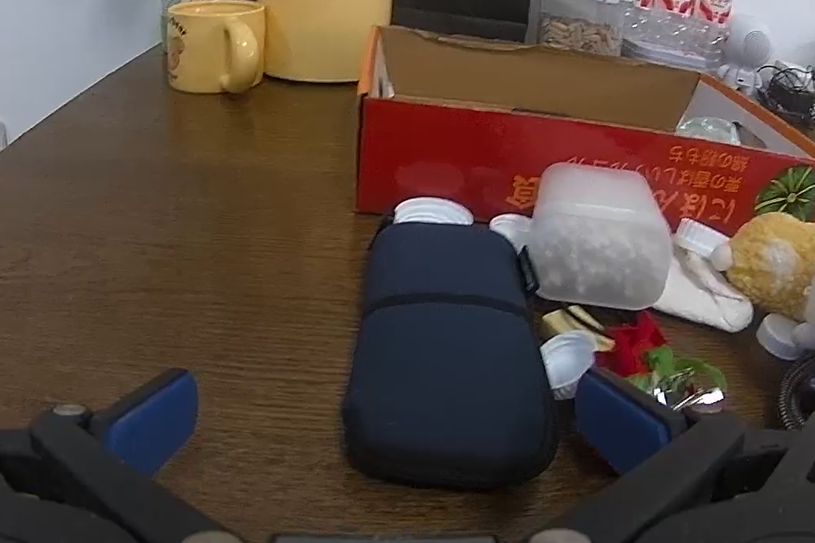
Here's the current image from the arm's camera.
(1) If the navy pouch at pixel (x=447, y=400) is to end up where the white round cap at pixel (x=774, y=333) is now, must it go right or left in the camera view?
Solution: right
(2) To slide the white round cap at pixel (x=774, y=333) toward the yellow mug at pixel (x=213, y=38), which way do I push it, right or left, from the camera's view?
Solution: left
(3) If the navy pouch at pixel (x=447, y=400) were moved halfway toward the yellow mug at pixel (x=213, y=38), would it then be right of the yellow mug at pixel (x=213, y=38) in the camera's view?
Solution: yes
